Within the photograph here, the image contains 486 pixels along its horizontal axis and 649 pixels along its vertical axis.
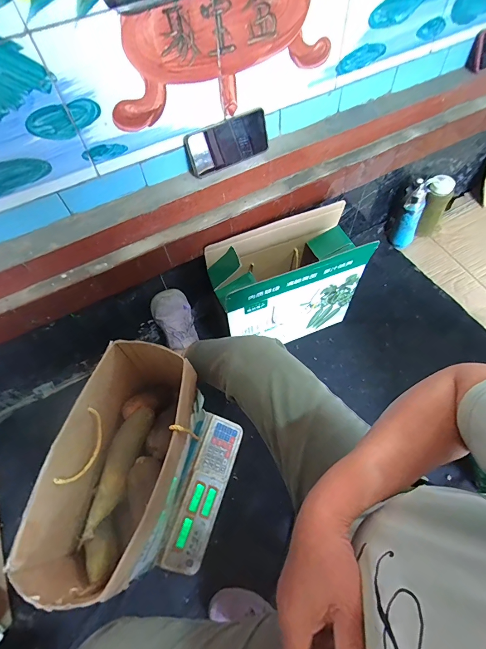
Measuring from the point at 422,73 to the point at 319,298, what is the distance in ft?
1.706

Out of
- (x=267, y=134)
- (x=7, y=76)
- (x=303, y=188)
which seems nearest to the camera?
(x=7, y=76)

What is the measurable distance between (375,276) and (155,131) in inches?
29.95

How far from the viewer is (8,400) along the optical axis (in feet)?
2.762

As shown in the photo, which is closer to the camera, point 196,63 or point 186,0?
point 186,0

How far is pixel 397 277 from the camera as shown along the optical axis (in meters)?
1.029

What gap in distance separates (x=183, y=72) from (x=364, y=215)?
68.4 cm

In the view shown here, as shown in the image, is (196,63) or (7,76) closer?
(7,76)

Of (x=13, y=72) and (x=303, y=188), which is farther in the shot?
(x=303, y=188)

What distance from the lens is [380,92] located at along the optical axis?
691mm

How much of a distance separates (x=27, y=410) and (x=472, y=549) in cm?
105.9

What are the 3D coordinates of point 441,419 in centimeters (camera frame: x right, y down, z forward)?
(19.2, 9.1, 31.8)

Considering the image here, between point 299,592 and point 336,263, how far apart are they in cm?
58.0

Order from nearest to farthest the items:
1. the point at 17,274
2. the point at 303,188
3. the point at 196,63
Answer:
the point at 196,63 < the point at 17,274 < the point at 303,188

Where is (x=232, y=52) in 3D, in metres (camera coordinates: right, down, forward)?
(-0.016, -0.421, 0.512)

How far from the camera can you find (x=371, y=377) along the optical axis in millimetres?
894

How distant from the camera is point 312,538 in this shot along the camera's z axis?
27.0 cm

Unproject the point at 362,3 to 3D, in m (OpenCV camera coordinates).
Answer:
(0.190, -0.511, 0.526)

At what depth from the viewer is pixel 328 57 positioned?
58.0 centimetres

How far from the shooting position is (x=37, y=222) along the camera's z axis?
0.584 meters

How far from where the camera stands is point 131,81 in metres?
0.478

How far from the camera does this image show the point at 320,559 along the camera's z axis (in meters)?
0.264

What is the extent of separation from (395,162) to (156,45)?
0.572 metres
